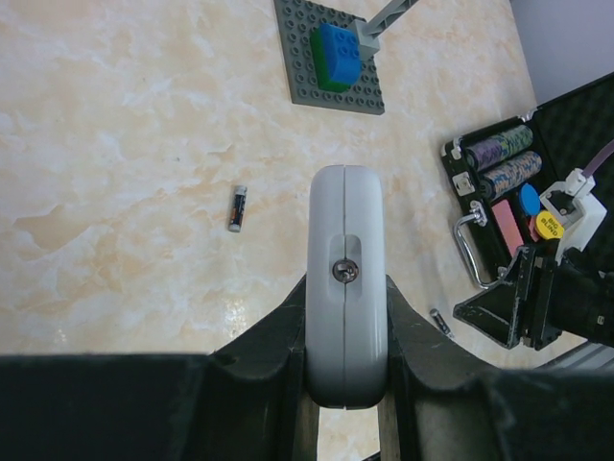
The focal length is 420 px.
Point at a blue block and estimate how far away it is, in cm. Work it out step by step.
Location: (339, 40)
Edges: (336, 27), (348, 84)
Size in pixels = √((348 - 336)² + (84 - 27)²) = 58 px
True size ≈ 6.0 cm
Depth = focal length × true size / size in pixels = 420 × 6.0 / 58 = 43.4 cm
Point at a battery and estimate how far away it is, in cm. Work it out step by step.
Location: (240, 191)
Edges: (234, 232), (241, 185)
Size in pixels = √((241 - 234)² + (232 - 185)²) = 48 px
True size ≈ 4.3 cm
Depth = focal length × true size / size in pixels = 420 × 4.3 / 48 = 37.6 cm
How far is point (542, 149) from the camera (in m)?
0.671
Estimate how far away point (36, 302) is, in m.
0.275
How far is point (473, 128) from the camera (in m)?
0.639
